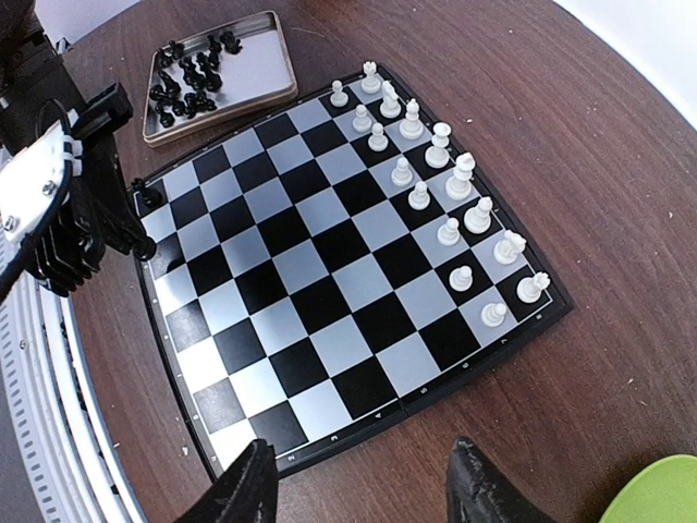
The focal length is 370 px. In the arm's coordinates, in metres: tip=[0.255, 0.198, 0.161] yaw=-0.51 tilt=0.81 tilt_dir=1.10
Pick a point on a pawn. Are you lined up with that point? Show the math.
Pawn: at (378, 141)
Where the gripper would land if lowered vertically: (369, 429)
Gap right in the image: about 0.014 m
Gap up in the image: about 0.213 m
Image right, in the arm's axes = (cos(yaw), sin(yaw)) = (cos(-0.51), sin(-0.51)) = (0.873, -0.488)
Image up, in the arm's axes = (-sin(yaw), cos(yaw)) = (0.488, 0.873)
Move = gap right * image right + gap up * image up = 0.014 * (0.873, -0.488) + 0.213 * (0.488, 0.873) = (0.116, 0.179) m
New position = tip + move = (0.255, 0.198) + (0.116, 0.179) = (0.371, 0.377) m
Length of the move = sqrt(0.116^2 + 0.179^2) = 0.213 m
Lined up (within 0.02 m)? 0.213 >= 0.02, so no
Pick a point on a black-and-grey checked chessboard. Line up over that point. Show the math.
Black-and-grey checked chessboard: at (313, 324)
Where the gripper would land if lowered vertically: (369, 429)
Gap right in the image: about -0.035 m
Gap up in the image: about 0.070 m
Image right, in the arm's axes = (cos(yaw), sin(yaw)) = (cos(-0.51), sin(-0.51)) = (0.873, -0.488)
Image up, in the arm's axes = (-sin(yaw), cos(yaw)) = (0.488, 0.873)
Move = gap right * image right + gap up * image up = -0.035 * (0.873, -0.488) + 0.070 * (0.488, 0.873) = (0.004, 0.078) m
New position = tip + move = (0.255, 0.198) + (0.004, 0.078) = (0.259, 0.276) m
Length of the move = sqrt(0.004^2 + 0.078^2) = 0.078 m
Lined up before moving (within 0.02 m)? 0.078 >= 0.02, so no
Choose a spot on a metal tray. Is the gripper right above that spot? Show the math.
Metal tray: at (257, 75)
Where the gripper would land if lowered vertically: (369, 429)
Gap right in the image: about -0.110 m
Gap up in the image: about 0.337 m
Image right, in the arm's axes = (cos(yaw), sin(yaw)) = (cos(-0.51), sin(-0.51)) = (0.873, -0.488)
Image up, in the arm's axes = (-sin(yaw), cos(yaw)) = (0.488, 0.873)
Move = gap right * image right + gap up * image up = -0.110 * (0.873, -0.488) + 0.337 * (0.488, 0.873) = (0.068, 0.348) m
New position = tip + move = (0.255, 0.198) + (0.068, 0.348) = (0.323, 0.546) m
Length of the move = sqrt(0.068^2 + 0.348^2) = 0.355 m
Lined up (within 0.02 m)? 0.355 >= 0.02, so no
